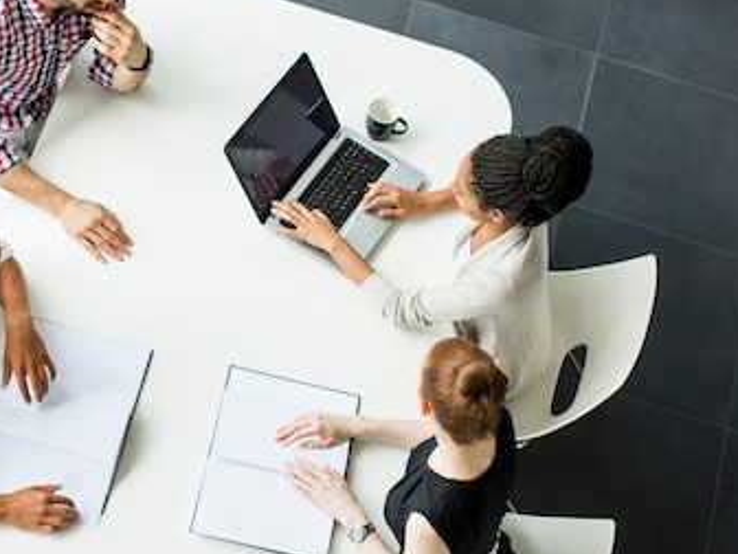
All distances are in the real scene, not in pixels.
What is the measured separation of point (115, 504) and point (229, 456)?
0.23 meters

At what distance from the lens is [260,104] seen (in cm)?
294

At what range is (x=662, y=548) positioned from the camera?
145 inches

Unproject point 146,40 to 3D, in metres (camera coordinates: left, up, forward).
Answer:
(0.49, 0.52, 3.08)

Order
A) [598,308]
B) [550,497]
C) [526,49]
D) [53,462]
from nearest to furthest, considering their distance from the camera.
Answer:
[53,462] → [598,308] → [550,497] → [526,49]

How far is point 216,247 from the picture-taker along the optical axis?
285 centimetres

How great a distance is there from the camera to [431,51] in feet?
10.5

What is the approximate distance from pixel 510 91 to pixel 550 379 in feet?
4.37

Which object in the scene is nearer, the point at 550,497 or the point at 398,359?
the point at 398,359

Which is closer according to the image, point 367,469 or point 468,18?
point 367,469

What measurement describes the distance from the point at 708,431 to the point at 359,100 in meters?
1.46

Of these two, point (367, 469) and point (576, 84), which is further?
point (576, 84)

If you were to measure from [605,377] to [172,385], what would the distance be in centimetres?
91

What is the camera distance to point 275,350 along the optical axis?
2754mm

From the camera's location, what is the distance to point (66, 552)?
2461 mm

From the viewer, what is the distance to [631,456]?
12.5 ft

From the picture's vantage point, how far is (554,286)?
10.7ft

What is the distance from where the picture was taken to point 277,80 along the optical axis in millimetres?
3038

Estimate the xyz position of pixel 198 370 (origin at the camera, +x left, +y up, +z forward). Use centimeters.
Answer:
(33, -18, 270)

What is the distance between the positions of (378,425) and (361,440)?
5cm

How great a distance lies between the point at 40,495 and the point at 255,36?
1186mm

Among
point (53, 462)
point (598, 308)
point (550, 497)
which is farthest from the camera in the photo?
point (550, 497)

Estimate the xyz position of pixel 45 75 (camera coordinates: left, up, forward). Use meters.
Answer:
(0.70, 0.44, 3.03)
